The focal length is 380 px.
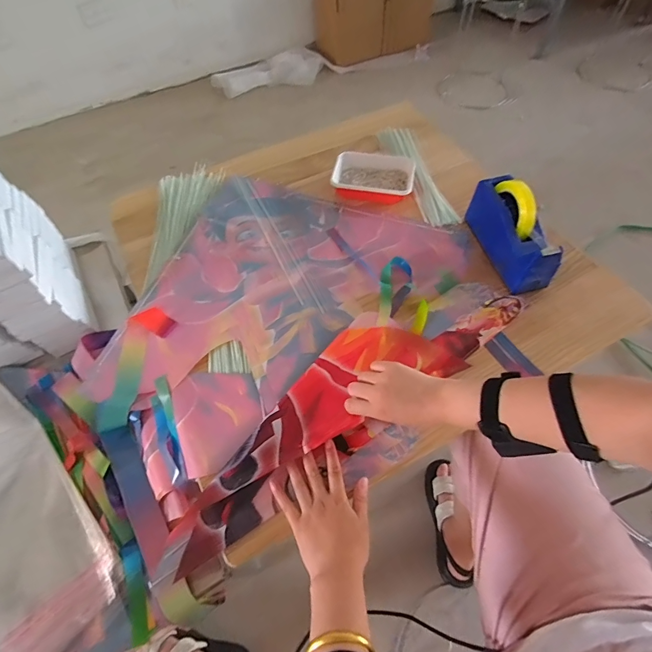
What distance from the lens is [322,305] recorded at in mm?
673

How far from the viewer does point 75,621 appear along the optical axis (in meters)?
0.491

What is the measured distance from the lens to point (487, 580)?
0.491 m

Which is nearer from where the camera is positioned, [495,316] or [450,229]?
[495,316]

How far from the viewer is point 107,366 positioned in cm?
61.8

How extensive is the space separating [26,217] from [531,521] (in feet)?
2.913

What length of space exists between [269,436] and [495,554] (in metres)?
0.331

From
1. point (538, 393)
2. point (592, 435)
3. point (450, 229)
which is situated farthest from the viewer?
point (450, 229)

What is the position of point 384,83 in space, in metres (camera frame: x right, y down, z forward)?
(0.307, -1.274, 2.006)

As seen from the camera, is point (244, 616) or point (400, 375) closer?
point (400, 375)

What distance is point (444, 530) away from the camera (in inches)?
32.21

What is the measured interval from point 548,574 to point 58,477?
68.8 cm

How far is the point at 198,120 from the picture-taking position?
6.327 feet

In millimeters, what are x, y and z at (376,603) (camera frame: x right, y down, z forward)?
(117, 645, 889)

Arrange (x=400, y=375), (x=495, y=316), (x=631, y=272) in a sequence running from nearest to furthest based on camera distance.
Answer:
(x=400, y=375) < (x=495, y=316) < (x=631, y=272)

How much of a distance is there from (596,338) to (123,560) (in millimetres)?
798

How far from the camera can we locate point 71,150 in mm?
1881

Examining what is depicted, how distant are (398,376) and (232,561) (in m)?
0.315

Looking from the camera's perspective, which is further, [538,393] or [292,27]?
[292,27]

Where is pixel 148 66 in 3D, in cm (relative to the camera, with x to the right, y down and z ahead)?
(-101.6, -148.8, 219.1)

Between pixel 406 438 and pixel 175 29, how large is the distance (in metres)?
2.528

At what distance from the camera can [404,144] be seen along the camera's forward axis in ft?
2.930

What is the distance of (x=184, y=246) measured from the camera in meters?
0.734
